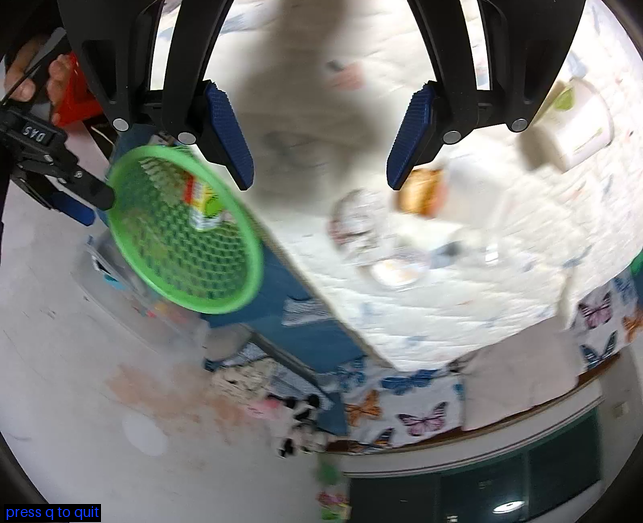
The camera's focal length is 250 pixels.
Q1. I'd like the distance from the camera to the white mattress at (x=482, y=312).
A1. About 333 mm

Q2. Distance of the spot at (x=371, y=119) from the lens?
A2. About 180 mm

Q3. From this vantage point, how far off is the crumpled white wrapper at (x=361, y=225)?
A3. About 202 mm

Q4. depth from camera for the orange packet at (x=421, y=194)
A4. About 194 mm

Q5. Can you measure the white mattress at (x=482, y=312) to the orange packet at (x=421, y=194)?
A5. About 269 mm

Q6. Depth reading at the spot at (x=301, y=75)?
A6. About 160 mm

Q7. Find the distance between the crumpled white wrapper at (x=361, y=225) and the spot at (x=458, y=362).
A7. About 984 mm

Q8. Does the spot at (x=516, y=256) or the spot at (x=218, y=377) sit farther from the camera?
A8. The spot at (x=218, y=377)

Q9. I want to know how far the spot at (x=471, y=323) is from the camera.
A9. About 353 mm

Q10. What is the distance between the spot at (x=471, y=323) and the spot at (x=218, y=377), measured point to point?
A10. About 912 mm

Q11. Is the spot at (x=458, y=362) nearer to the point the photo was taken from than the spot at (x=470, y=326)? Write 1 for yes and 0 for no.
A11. 0

